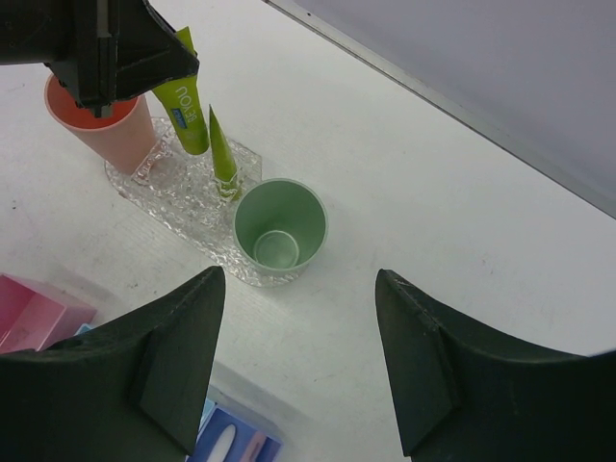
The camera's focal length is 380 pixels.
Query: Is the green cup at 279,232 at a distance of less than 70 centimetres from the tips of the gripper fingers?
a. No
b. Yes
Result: b
